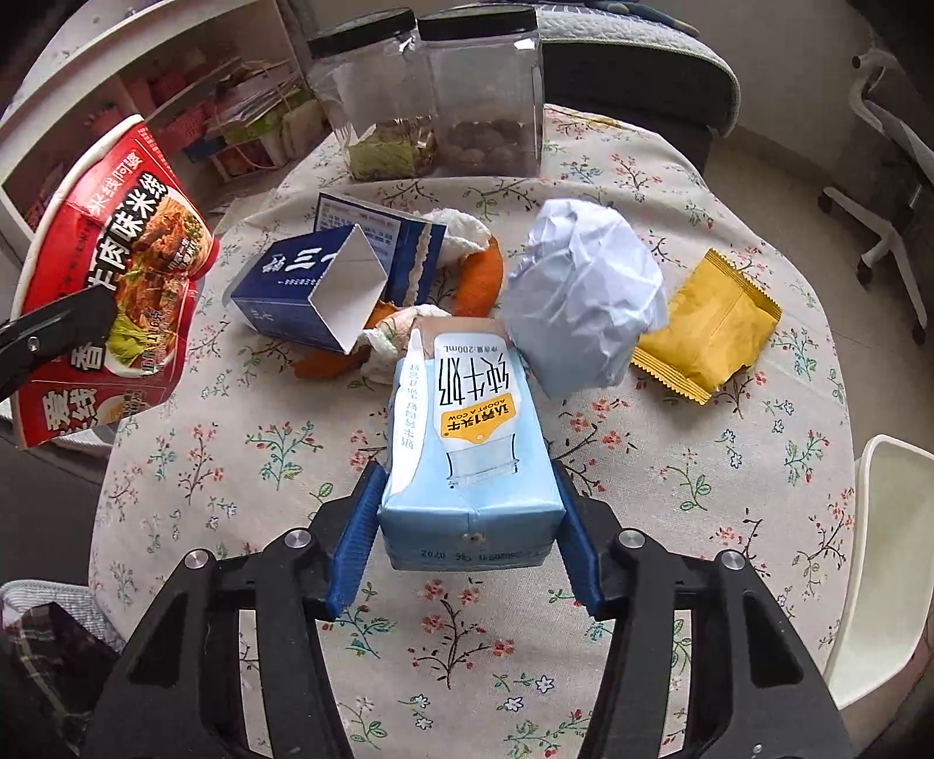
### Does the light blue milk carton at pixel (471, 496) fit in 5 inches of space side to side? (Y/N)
Y

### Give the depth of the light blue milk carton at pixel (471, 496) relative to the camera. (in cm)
That's 9.2 centimetres.

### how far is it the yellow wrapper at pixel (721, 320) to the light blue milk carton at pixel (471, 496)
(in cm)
Somewhere around 18.3 centimetres.

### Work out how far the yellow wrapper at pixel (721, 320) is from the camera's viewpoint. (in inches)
Roughly 6.8 inches from the viewpoint.

